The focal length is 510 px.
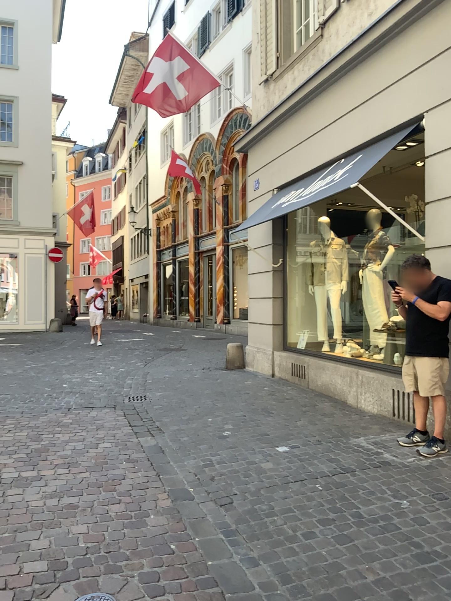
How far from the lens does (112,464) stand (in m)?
3.79

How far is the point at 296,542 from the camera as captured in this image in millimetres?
2637

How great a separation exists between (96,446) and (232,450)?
3.77ft

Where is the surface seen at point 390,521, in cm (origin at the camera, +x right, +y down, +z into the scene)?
(92, 125, 283)

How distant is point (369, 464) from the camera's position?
369 centimetres

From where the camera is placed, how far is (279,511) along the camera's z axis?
2.99 m

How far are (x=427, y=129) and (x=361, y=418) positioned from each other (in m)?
2.75

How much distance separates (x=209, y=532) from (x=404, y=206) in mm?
3237

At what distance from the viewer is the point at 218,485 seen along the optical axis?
3418 mm

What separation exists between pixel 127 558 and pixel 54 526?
564 mm

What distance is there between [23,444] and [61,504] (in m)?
1.43

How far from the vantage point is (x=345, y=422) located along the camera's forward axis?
4.82 metres

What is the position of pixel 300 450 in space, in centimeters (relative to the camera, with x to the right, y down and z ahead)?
(60, 122, 406)

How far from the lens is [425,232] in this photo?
4426 mm

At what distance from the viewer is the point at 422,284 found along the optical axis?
3.96m

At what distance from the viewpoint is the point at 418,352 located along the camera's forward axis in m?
3.90

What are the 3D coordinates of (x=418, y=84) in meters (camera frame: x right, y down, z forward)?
(1.72, -1.93, 4.54)
